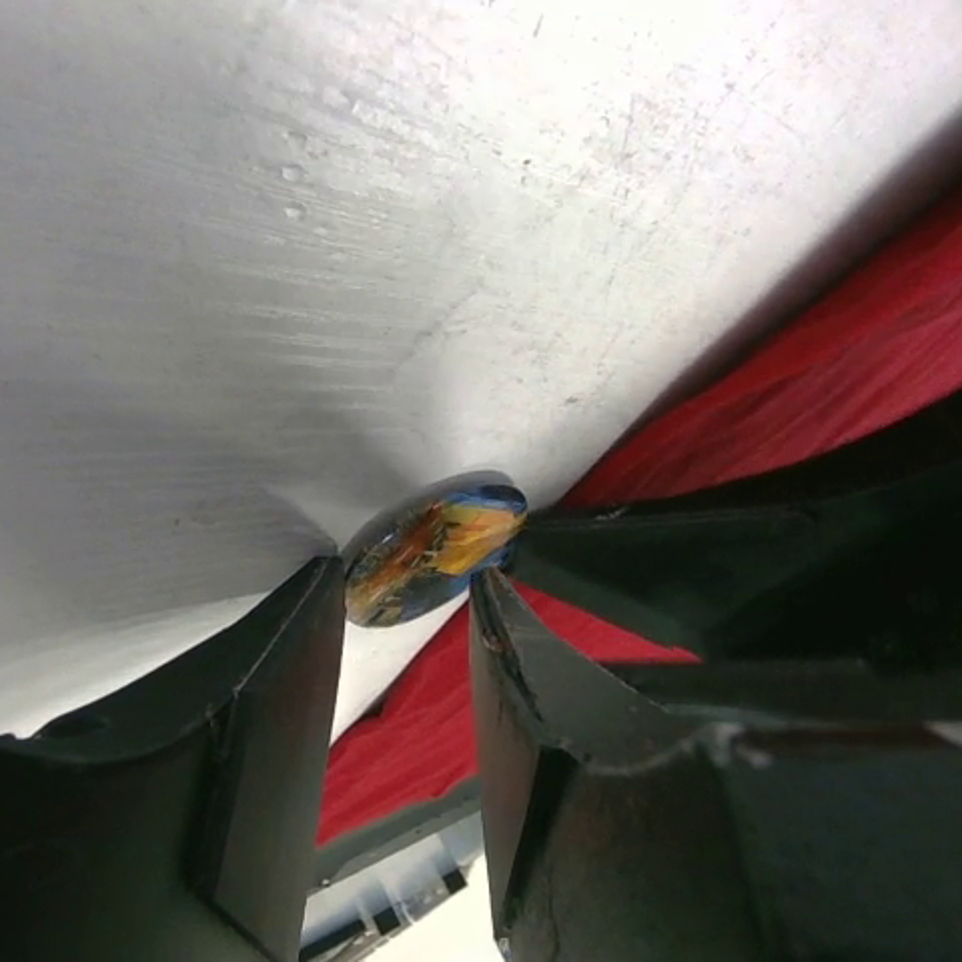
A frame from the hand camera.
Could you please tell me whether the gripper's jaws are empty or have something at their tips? Something at their tips
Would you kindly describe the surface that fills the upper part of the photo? It is a pale, whitish-grey surface with scuffs, fine scratches and a few small bumps.
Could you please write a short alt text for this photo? Close-up of dark gripper jaws at a small, shiny, multicoloured object against a pale surface, with red material nearby.
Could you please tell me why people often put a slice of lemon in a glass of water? People often add lemon to give plain water a fresh, slightly tangy flavour.
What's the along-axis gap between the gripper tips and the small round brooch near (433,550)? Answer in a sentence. Along where the gripper points, the separation between its tips and the small round brooch near (433,550) is 10 mm.
